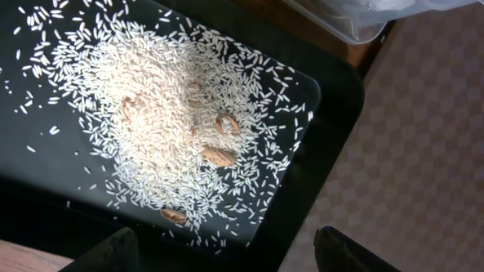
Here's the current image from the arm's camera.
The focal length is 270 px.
[request] i need the depth for the black tray at pixel column 15, row 211
[reply] 18.2 centimeters
[request] how much left or right till im lined up with the black tray at pixel column 15, row 211
[reply] left by 14.6 centimeters
